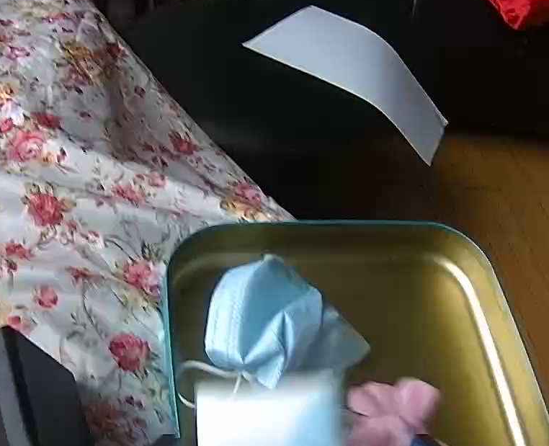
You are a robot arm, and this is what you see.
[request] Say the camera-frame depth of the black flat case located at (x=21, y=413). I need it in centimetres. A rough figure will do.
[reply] 17 cm
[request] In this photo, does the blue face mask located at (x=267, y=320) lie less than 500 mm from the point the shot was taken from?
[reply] Yes
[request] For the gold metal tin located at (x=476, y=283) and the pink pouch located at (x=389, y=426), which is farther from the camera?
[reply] The gold metal tin
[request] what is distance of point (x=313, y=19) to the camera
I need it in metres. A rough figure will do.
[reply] 0.70 m
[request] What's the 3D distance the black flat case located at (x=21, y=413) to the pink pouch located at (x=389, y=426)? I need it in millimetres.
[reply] 154 mm
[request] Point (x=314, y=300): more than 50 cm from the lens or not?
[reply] No
